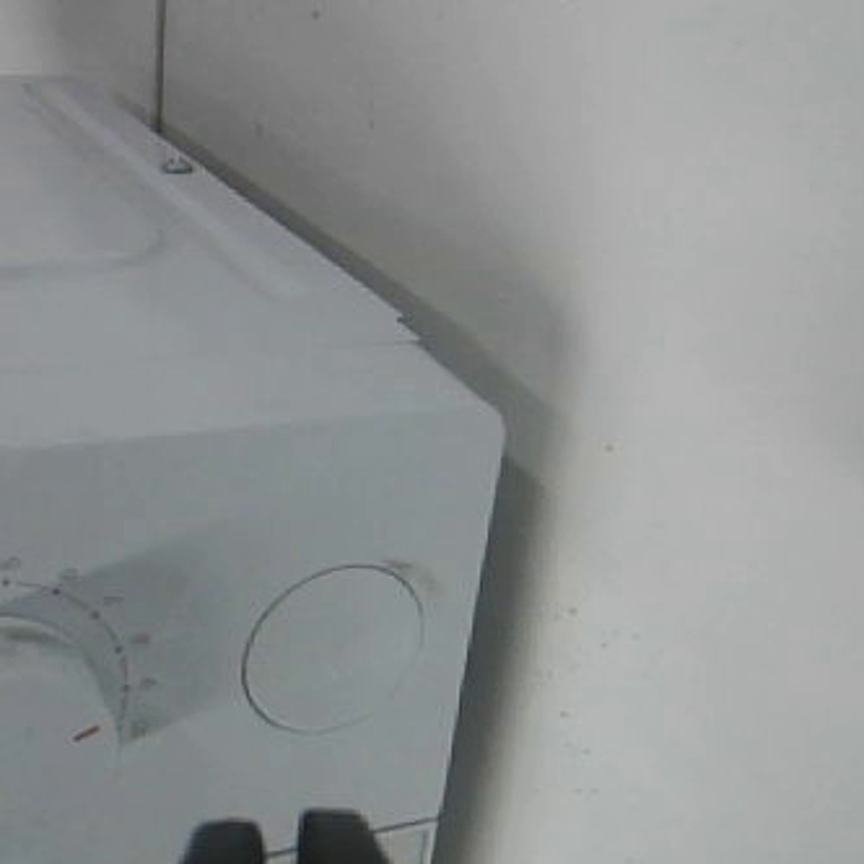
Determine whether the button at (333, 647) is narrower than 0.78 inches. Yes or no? no
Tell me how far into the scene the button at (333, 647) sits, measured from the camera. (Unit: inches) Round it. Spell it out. nine inches
